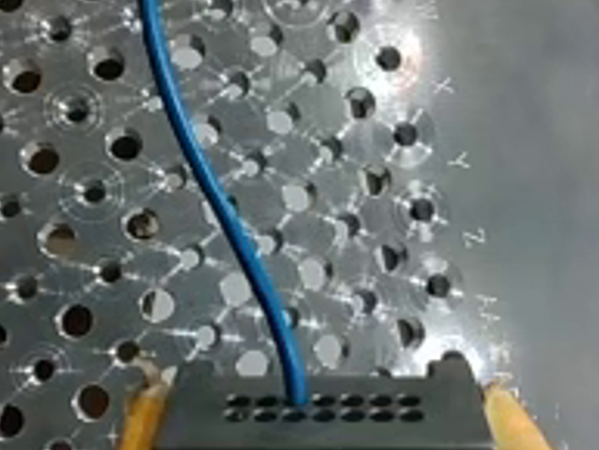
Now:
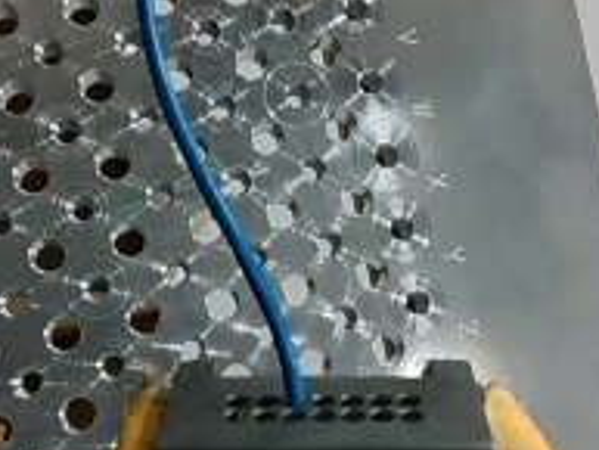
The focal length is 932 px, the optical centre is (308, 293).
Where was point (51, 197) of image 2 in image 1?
[60, 178]
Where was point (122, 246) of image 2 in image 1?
[135, 230]
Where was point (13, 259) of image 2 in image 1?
[23, 243]
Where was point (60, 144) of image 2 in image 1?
[69, 124]
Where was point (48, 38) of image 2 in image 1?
[55, 14]
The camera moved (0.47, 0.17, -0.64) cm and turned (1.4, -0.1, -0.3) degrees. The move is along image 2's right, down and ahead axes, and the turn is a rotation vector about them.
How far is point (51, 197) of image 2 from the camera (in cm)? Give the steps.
Same point in image 1: (60, 178)
Lens distortion: small
With the camera's turn undone = (60, 178) rotated by (-1.4, 0.1, 0.3) degrees = (63, 200)
Parallax in x = 63 - 51 = 12 px
Pixels from centre = 63 - 308 = -245 px
Depth = (focal length * move right - pixels from centre * move ahead) / parallax = (932 * 0.47 - (-245) * (-0.64)) / 12 = (438.04 - 156.8) / 12 = 281.24 / 12 = 23.4 cm
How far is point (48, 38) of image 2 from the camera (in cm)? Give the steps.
Same point in image 1: (55, 14)
Lens distortion: small
With the camera's turn undone = (55, 14) rotated by (-1.4, 0.1, 0.3) degrees = (60, 37)
Parallax in x = 60 - 48 = 12 px
Pixels from centre = 60 - 308 = -248 px
Depth = (focal length * move right - pixels from centre * move ahead) / parallax = (932 * 0.47 - (-248) * (-0.64)) / 12 = (438.04 - 158.72) / 12 = 279.32 / 12 = 23.3 cm
